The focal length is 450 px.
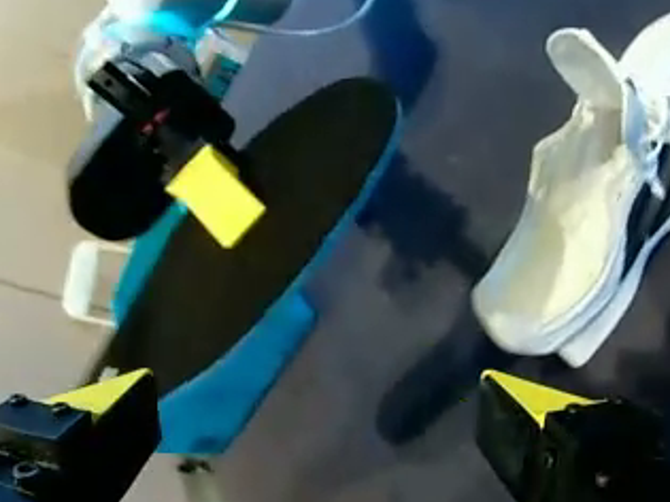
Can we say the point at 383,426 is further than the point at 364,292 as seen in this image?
No

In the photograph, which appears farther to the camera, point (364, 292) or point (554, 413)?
point (364, 292)

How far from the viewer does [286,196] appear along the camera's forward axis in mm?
168

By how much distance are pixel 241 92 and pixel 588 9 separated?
0.759m

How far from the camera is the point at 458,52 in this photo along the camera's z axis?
1.594 feet

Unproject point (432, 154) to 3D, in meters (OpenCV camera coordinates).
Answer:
(0.110, -0.106, 0.485)

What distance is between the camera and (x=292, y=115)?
0.194 m

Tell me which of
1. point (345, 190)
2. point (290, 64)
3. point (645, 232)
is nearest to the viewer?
point (345, 190)

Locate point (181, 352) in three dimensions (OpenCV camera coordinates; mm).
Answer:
(-58, 40, 163)

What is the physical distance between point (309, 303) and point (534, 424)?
50.5cm

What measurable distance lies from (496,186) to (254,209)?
0.309 m

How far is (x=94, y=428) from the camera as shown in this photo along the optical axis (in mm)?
73

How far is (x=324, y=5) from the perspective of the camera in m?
0.766

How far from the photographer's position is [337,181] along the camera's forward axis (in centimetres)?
15.4

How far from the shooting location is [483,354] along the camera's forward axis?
0.381 metres

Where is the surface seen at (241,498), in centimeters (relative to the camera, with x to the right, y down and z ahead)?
(-13.2, 36.5, 57.8)

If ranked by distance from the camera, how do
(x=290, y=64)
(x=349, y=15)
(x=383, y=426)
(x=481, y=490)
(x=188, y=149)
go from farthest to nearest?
(x=290, y=64), (x=349, y=15), (x=383, y=426), (x=481, y=490), (x=188, y=149)

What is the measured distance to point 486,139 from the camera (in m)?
0.434

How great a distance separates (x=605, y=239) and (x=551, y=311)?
2.23 inches

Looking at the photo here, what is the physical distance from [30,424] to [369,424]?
1.413ft

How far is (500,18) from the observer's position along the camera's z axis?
1.459 feet

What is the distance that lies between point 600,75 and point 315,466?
486mm

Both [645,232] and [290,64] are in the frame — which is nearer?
[645,232]
